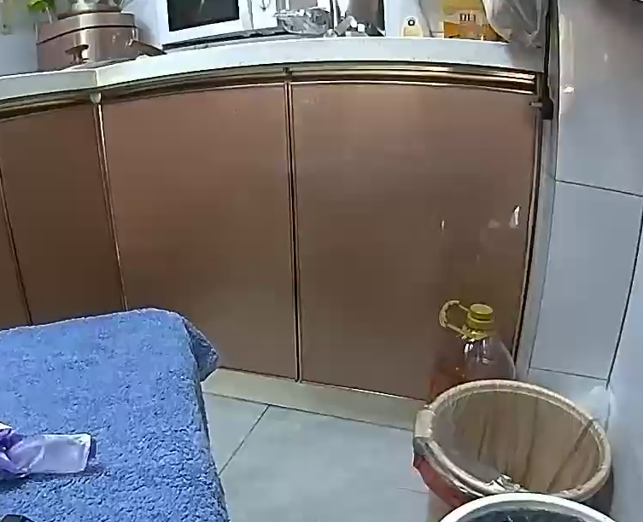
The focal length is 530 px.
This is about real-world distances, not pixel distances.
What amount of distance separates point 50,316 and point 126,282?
0.24 meters

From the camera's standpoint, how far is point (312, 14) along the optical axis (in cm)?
135.1

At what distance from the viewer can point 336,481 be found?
37.55 inches

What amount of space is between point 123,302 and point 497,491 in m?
0.98

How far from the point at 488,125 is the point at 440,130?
0.09 meters

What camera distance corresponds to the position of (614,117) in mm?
643

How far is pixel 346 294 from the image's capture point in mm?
1047

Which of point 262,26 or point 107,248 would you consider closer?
point 107,248

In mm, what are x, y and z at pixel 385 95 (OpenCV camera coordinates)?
(117, -300, 908)

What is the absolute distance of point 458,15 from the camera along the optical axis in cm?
124.0

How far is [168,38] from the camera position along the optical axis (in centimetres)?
154.9

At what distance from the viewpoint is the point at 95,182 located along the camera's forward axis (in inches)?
43.43

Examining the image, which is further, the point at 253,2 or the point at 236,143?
the point at 253,2

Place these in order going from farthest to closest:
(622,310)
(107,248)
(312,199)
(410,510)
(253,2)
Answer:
(253,2), (107,248), (312,199), (410,510), (622,310)

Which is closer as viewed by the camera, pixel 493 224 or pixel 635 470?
pixel 635 470

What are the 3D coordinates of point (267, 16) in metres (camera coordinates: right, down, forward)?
(-0.134, -0.716, 1.405)

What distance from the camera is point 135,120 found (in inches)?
41.92

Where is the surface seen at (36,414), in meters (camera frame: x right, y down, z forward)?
(-0.239, 0.121, 0.381)

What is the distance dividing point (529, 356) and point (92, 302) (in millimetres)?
916

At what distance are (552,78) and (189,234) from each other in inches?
30.75

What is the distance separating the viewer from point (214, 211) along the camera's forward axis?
107.7cm

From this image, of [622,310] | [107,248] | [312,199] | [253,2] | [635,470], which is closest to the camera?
[635,470]

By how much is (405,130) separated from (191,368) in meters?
0.62
